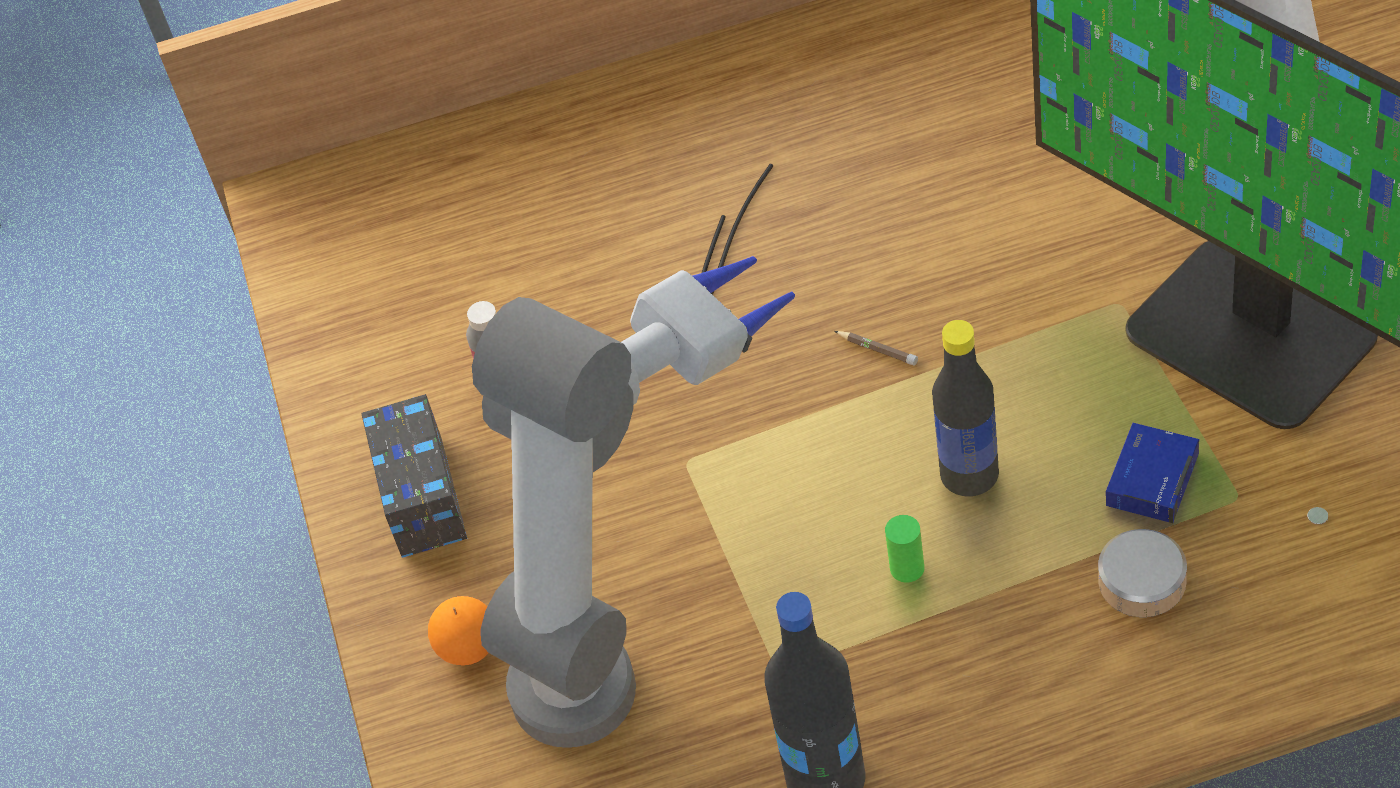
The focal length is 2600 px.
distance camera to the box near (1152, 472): 259 centimetres
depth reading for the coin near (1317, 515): 257 centimetres
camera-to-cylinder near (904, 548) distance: 254 centimetres
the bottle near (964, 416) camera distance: 253 centimetres
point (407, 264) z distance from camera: 293 centimetres
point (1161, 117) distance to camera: 256 centimetres
